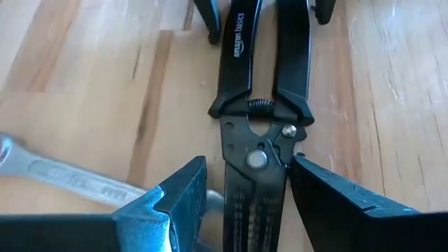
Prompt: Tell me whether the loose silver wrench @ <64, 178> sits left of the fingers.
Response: yes

